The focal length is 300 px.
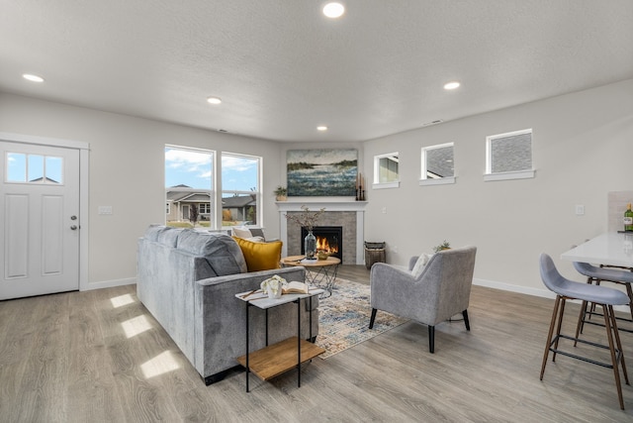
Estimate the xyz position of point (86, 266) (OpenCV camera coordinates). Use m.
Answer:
(-3.27, 0.79, 4.30)

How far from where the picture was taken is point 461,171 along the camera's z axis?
4809mm

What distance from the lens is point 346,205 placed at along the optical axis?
6.27 meters

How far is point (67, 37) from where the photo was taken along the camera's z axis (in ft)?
8.33

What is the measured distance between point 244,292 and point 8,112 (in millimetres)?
4181

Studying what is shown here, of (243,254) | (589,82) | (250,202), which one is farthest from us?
(250,202)

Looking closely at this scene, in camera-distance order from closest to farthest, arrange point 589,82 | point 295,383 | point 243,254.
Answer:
point 295,383 → point 243,254 → point 589,82

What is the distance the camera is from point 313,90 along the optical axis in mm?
3699

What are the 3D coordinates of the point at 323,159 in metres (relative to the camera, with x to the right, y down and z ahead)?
(0.16, -1.08, 6.35)

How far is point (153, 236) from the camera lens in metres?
3.29

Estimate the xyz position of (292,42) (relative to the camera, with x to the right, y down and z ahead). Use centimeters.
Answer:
(-21, -147, 262)

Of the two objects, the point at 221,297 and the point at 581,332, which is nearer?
the point at 221,297

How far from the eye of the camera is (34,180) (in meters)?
3.98

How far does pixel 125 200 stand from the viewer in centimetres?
462

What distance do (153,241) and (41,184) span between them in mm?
2178

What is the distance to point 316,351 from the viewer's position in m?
2.12

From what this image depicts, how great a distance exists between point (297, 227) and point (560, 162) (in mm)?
4454

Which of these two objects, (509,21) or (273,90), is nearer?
(509,21)

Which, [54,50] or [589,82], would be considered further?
[589,82]

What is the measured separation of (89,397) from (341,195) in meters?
5.10

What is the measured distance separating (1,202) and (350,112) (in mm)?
4705

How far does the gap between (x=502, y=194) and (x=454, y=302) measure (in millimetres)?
2478

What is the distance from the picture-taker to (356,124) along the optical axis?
5.11 m
